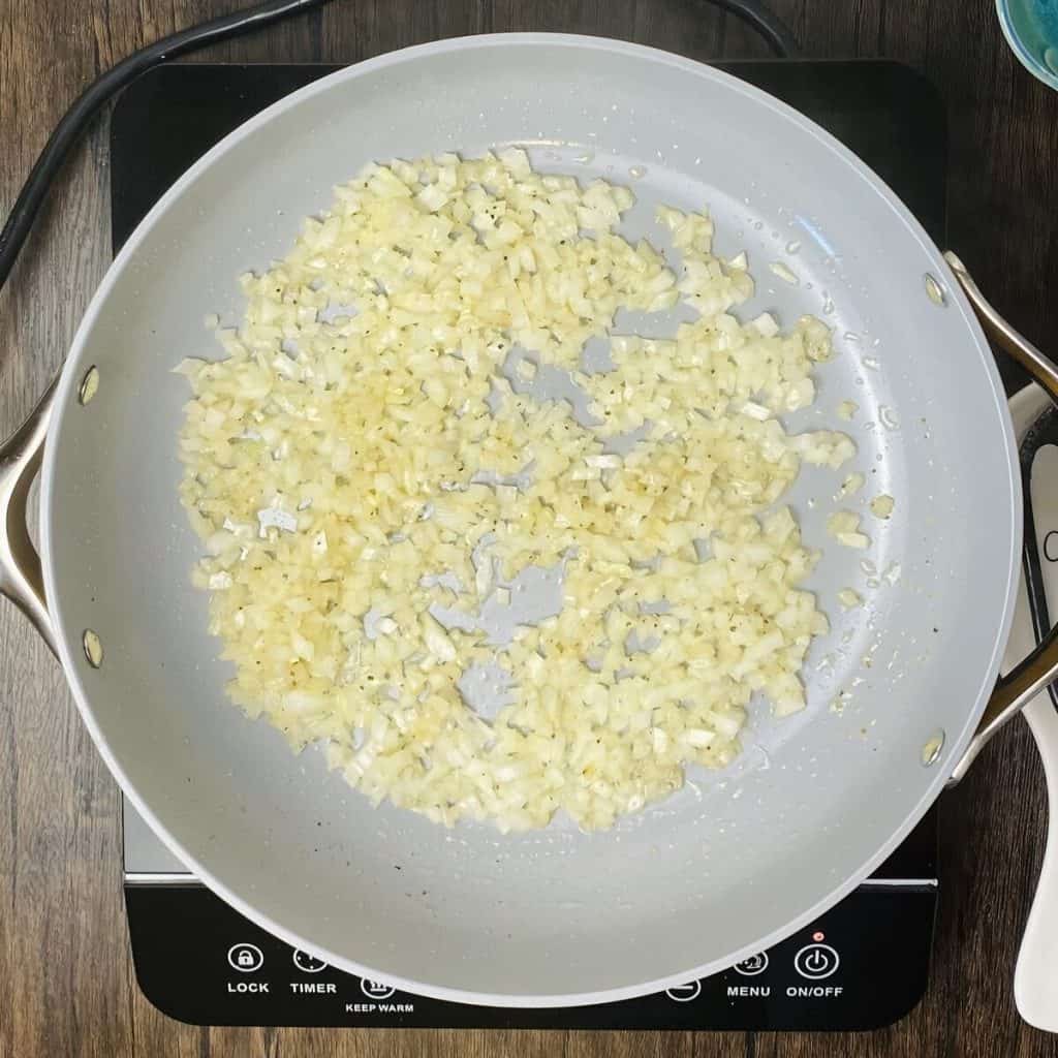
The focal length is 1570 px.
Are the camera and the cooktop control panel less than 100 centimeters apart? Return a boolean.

True

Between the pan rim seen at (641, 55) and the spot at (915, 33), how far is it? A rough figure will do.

Going straight from the spot at (915, 33) to the pan rim seen at (641, 55) covers 11 centimeters.

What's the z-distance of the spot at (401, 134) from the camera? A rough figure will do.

From where the picture was taken, the spot at (401, 134) is about 56 centimeters away.

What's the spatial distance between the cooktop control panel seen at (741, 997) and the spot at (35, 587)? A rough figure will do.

Between the cooktop control panel seen at (741, 997) and the spot at (35, 587), the distance is 28 centimeters.

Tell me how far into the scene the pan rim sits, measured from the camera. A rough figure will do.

The photo places the pan rim at a depth of 51 centimeters.

